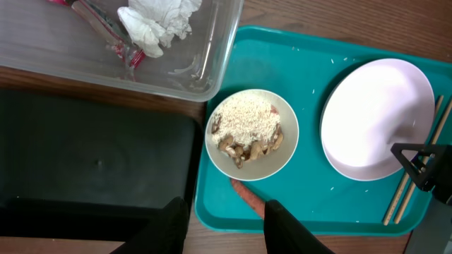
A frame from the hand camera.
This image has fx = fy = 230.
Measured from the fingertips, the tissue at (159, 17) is 226 millimeters away.
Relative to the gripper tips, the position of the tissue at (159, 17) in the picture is higher.
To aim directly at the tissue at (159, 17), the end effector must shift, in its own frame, up.
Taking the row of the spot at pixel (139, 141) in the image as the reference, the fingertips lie below it.
